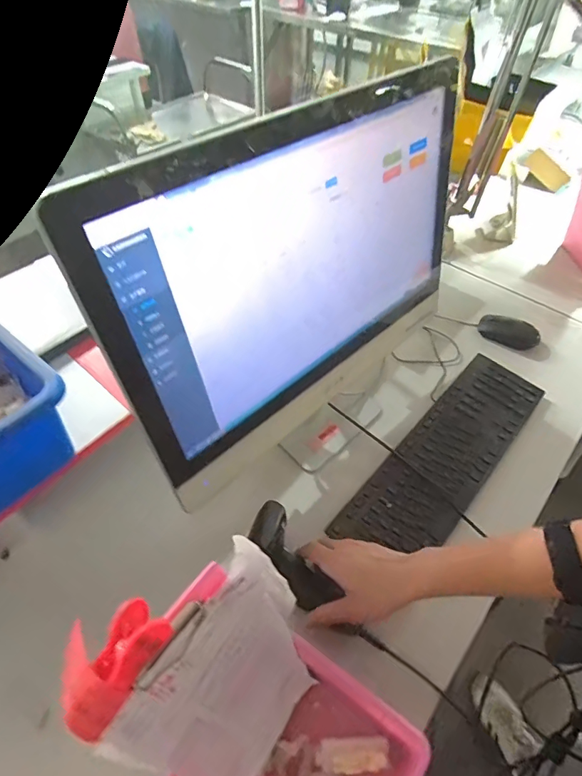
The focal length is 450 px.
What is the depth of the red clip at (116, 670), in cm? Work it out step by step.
Edges: (145, 602), (63, 720)
Real span ~ 9.5 cm
Span in pixels = sqrt((145 - 63)**2 + (720 - 602)**2) = 144 px
Depth = focal length * real span / span in pixels = 450 * 9.5 / 144 = 29.7 cm
